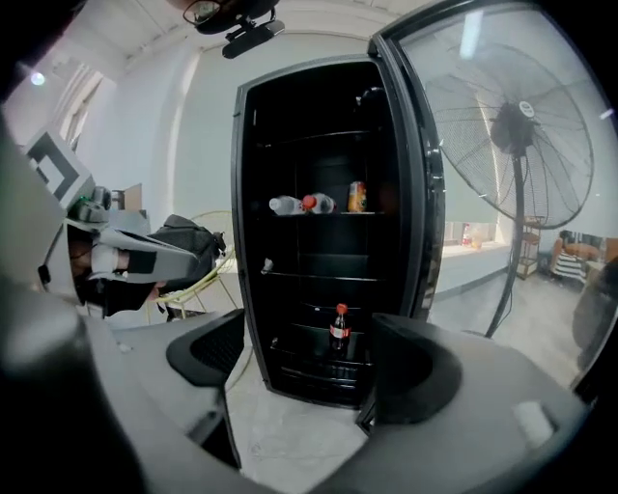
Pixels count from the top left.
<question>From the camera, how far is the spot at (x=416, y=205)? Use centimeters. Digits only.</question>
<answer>18.0</answer>
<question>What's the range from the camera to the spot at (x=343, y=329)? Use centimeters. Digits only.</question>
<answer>36.1</answer>
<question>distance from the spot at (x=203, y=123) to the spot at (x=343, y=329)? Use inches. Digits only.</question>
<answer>58.7</answer>
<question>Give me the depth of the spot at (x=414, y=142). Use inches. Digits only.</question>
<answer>6.3</answer>
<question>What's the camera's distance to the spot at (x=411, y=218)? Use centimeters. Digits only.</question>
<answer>18.9</answer>
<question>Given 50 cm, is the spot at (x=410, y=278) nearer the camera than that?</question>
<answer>yep</answer>
